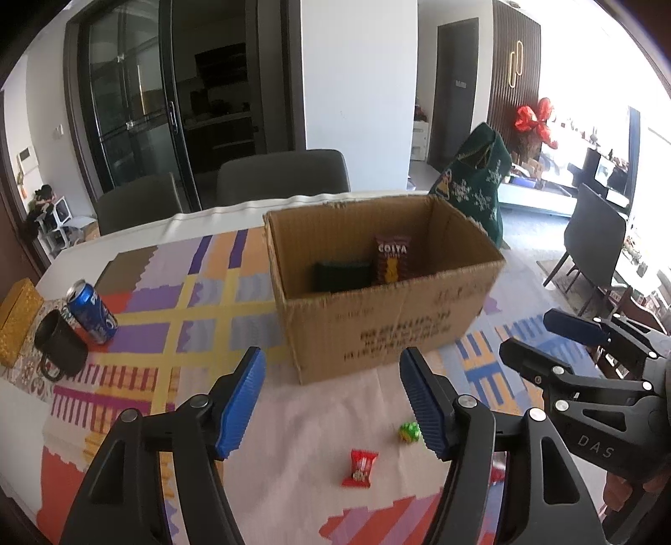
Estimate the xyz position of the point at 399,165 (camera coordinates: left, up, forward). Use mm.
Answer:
(-390, 702, 1360)

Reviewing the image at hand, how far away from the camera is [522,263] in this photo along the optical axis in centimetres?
44.7

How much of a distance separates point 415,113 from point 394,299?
146.05 inches

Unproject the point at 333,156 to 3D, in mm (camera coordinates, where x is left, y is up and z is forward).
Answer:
(-2, 358, 652)

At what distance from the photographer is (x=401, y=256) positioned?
335mm

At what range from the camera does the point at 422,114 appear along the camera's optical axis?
112.09 inches

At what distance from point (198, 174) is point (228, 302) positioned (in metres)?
3.34

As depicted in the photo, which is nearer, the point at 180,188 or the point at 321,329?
the point at 321,329

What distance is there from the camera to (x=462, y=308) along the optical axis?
255 mm

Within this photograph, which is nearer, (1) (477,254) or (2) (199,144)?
(1) (477,254)

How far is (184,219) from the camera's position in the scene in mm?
606

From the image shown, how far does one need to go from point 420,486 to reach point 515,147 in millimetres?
2920

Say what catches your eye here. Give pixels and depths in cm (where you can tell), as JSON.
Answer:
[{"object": "maroon snack bag", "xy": [392, 261], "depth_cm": 34.0}, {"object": "patterned tabletop", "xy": [201, 318], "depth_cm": 36.2}, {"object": "dark green packet", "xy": [342, 276], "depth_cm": 35.8}, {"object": "blue can", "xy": [92, 311]}, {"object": "red candy", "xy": [360, 468], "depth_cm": 20.4}, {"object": "cardboard box", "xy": [377, 318], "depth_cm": 22.0}]

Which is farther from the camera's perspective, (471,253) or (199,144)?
(199,144)

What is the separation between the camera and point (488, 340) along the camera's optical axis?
32.3 centimetres

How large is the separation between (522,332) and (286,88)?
141.7 centimetres

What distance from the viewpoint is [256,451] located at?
0.23 meters

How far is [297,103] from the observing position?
1.04m
